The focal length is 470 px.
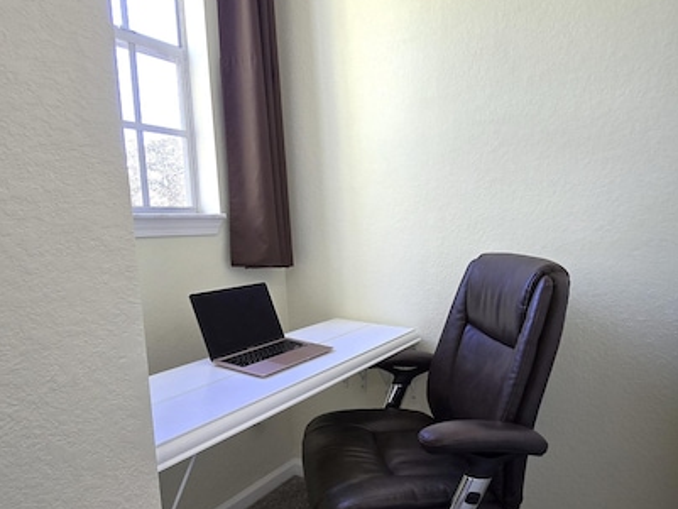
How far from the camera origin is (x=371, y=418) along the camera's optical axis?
1571mm

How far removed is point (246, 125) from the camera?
1917 millimetres

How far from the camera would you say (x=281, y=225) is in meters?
2.00

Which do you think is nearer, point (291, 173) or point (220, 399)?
point (220, 399)

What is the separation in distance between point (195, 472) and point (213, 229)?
0.96 metres

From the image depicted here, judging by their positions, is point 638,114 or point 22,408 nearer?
point 22,408

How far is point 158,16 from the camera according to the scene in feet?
6.28

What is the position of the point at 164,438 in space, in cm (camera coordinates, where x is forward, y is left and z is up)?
(97, 36, -38)

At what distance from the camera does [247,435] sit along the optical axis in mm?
2057

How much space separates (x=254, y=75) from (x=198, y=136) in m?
0.33

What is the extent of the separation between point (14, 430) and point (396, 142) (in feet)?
4.99

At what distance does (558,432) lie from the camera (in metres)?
1.55

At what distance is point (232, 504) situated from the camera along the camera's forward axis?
195cm

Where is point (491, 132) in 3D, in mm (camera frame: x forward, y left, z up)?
(1619, -518, 403)

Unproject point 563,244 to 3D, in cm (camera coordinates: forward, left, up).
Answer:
(150, -73, 3)

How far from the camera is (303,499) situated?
2029mm

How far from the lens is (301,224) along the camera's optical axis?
2.11 m

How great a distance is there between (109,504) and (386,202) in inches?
55.6

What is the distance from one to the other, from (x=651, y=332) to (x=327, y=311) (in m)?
1.22

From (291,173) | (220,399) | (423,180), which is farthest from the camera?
(291,173)

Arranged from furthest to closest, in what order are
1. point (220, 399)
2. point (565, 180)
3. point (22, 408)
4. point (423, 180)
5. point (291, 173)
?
point (291, 173), point (423, 180), point (565, 180), point (220, 399), point (22, 408)

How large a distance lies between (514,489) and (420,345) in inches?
29.3

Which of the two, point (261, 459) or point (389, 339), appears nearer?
point (389, 339)
